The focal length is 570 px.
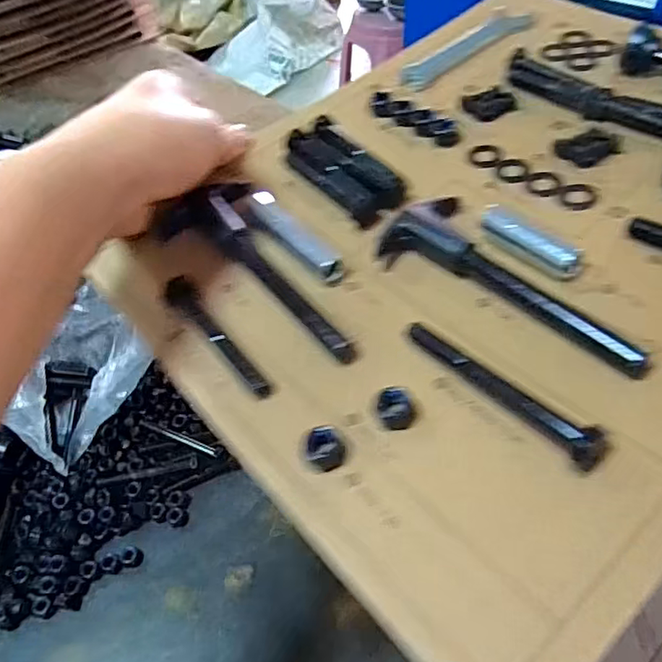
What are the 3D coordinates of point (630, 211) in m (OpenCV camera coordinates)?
(0.145, -0.058, 0.277)

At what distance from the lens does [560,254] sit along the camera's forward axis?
254 mm

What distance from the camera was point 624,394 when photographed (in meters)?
0.217

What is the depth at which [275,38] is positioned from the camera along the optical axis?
2629 mm

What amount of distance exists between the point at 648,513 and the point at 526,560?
0.141 ft

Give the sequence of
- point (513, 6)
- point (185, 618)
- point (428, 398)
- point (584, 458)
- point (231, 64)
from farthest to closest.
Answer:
point (231, 64) > point (185, 618) > point (513, 6) > point (428, 398) > point (584, 458)

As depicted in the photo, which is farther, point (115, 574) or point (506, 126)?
point (115, 574)

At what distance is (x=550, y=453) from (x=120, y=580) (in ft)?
1.353

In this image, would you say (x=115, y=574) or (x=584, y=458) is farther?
(x=115, y=574)

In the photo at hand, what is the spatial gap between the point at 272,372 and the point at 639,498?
14.9cm

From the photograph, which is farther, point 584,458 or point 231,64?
point 231,64

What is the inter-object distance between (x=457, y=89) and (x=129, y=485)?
1.415 feet

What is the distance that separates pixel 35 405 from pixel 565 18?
0.517 meters

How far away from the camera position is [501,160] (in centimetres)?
32.0

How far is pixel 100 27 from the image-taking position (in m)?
1.215

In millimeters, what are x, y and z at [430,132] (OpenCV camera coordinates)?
(58, -116, 334)

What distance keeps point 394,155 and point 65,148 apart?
18.3cm

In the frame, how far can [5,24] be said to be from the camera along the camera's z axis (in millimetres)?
1085

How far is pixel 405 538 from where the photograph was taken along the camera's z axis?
0.202m

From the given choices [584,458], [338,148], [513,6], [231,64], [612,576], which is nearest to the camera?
[612,576]

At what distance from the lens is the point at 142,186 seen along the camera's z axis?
0.252 metres

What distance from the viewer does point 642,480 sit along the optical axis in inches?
7.65

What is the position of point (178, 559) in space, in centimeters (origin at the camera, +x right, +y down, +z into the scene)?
(-13.2, 19.8, 49.6)
